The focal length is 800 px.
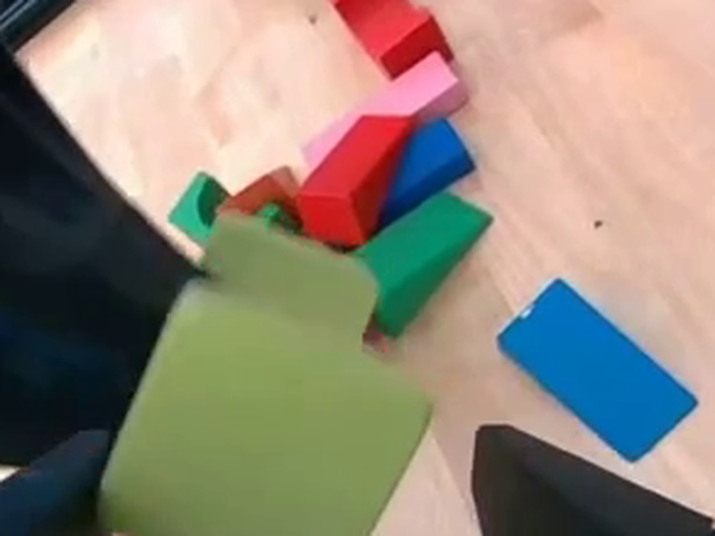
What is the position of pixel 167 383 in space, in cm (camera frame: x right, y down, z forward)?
(-2.0, 1.2, 8.2)

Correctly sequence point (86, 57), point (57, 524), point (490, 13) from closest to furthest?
point (57, 524), point (490, 13), point (86, 57)

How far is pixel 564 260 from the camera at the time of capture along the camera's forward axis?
12.45 inches

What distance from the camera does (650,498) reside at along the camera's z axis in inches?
3.28

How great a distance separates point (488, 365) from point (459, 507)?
0.055 meters

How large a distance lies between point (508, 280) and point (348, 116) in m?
0.128

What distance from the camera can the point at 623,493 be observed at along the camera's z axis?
84 millimetres

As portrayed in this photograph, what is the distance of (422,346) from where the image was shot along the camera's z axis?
32.5 cm

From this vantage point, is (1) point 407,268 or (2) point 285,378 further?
(1) point 407,268

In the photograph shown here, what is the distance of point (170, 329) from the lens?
83mm

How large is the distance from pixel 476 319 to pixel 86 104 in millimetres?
324

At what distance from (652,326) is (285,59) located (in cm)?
24.8

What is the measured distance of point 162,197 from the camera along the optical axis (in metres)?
0.438

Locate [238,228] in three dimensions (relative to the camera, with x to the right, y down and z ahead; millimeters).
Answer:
(-19, -6, 129)

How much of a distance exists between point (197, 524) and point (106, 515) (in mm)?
11

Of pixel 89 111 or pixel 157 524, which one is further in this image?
pixel 89 111

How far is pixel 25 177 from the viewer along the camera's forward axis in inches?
4.23

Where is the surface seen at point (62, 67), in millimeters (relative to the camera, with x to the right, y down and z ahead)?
(-210, -144, 551)

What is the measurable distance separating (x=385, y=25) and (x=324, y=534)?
341 mm

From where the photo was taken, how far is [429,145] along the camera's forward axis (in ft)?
1.161

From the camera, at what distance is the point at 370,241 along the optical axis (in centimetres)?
34.0

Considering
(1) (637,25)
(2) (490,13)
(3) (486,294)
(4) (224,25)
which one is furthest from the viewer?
(4) (224,25)

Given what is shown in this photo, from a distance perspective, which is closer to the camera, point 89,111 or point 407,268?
point 407,268
